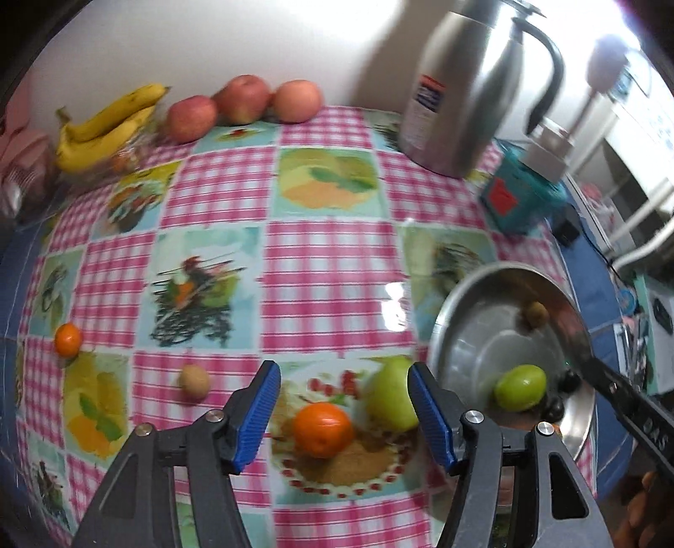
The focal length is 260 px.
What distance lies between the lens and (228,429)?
7.1cm

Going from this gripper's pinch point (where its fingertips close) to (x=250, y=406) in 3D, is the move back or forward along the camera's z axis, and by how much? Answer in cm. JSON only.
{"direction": "back", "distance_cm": 4.8}

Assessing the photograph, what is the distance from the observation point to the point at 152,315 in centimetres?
18.6

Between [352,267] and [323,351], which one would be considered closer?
[323,351]

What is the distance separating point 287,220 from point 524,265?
0.784 feet

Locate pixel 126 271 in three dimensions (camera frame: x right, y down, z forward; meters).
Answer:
(-0.219, -0.026, 0.195)

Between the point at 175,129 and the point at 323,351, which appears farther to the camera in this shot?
the point at 175,129

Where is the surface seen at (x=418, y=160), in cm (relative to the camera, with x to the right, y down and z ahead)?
(9.9, -17.5, 29.0)

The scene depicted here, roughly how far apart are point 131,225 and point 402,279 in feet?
0.982

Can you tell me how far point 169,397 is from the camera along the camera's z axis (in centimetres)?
16.4

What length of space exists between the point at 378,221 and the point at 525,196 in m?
0.168

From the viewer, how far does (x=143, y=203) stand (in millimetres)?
226

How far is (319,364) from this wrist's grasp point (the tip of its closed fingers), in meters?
0.064

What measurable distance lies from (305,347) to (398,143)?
28.9 centimetres

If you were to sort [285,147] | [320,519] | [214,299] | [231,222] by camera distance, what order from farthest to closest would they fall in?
[285,147] > [231,222] > [214,299] > [320,519]

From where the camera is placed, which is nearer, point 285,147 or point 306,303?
point 306,303

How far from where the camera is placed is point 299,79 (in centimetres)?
28.5

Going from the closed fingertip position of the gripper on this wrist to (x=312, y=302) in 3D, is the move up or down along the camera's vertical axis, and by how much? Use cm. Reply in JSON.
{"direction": "up", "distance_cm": 3.0}

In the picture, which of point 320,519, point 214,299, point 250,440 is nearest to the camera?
point 250,440

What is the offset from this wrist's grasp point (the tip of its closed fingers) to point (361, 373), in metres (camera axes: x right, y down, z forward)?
(0.015, 0.024, 0.060)

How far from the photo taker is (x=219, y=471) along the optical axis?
0.052 meters

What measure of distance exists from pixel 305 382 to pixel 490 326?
0.176 metres

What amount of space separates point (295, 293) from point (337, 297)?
0.034 meters

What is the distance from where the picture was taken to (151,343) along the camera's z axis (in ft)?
0.580

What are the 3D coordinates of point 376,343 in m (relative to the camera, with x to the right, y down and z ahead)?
(0.028, 0.037, 0.201)

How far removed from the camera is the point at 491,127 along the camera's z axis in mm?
223

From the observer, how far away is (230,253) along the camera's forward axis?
0.216 meters
